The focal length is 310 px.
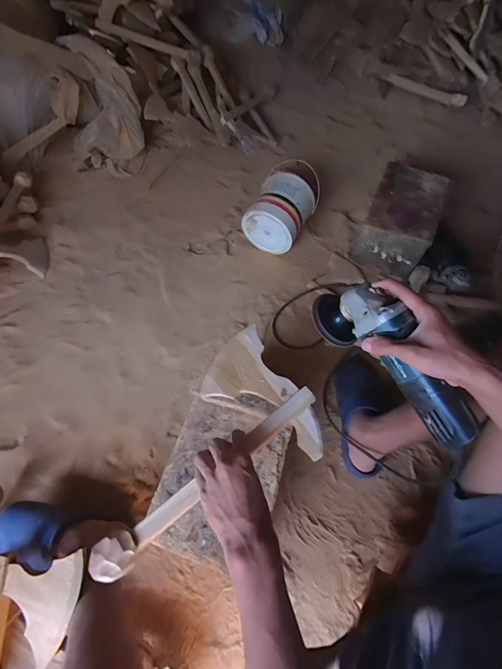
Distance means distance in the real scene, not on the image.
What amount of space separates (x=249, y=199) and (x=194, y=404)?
32.47 inches

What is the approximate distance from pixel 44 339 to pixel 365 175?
1.272m

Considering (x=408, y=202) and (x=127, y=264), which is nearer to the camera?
(x=408, y=202)

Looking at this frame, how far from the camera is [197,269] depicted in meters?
1.030

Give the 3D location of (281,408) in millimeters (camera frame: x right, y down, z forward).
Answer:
(48, 115, 484)

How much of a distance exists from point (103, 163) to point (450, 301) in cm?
131.8

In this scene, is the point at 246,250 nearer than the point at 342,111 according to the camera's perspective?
Yes

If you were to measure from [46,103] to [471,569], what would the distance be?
5.324 ft

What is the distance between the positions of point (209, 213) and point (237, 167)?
252 millimetres

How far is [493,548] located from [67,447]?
0.842 meters

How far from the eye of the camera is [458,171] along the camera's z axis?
1357 mm

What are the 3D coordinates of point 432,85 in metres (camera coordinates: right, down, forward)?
(0.751, -1.030, 1.280)

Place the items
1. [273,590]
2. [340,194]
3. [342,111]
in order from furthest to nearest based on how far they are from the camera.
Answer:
[342,111], [340,194], [273,590]

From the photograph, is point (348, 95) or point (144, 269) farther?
point (348, 95)

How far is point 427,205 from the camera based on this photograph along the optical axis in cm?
92.6

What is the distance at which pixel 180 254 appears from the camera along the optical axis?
105.7 cm

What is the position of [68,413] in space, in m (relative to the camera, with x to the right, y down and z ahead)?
(-0.466, 0.202, 0.793)

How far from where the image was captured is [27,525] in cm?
60.9

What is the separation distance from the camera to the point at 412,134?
1.321 metres

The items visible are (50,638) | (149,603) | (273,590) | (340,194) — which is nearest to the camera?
(273,590)

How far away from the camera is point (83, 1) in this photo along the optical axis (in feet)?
3.486

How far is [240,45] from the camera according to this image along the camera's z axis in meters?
1.471

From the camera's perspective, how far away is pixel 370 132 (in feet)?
4.229
